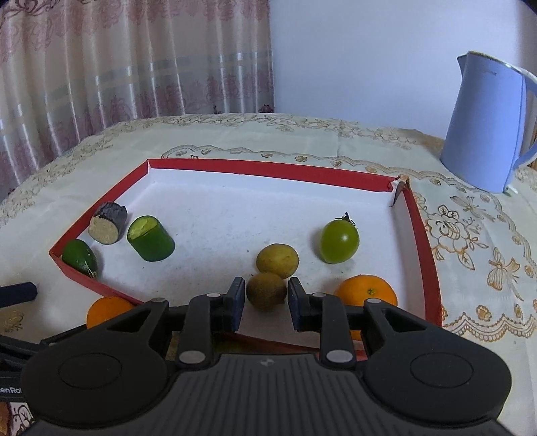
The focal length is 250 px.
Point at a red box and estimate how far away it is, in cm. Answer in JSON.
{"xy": [269, 169], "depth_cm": 27.3}
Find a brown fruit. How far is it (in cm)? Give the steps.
Location: (267, 290)
Edges: (265, 272), (267, 312)
Apparent span = √((267 - 265)² + (312 - 272)²) = 40 px
Real span ≈ 2.7 cm
Distance = focal length × real span / apparent span = 250 × 2.7 / 40 = 16.9 cm
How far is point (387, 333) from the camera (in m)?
0.062
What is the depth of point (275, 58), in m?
1.067
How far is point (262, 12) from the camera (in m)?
0.918
